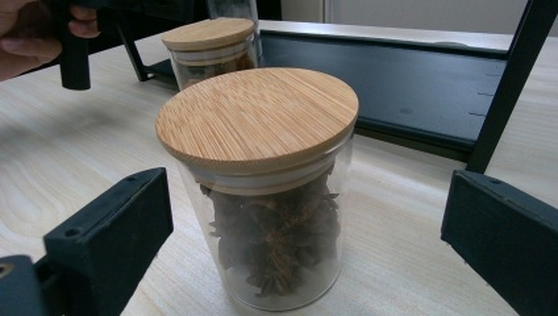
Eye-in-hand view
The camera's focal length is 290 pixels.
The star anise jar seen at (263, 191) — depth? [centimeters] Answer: 7.8 centimeters
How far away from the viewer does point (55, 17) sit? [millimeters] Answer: 269 millimeters
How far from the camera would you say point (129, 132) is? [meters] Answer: 0.276 meters
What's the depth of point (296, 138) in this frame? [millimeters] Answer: 73 millimeters
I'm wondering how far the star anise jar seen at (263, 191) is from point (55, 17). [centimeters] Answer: 31.5 centimeters
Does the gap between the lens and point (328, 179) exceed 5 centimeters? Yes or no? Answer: yes
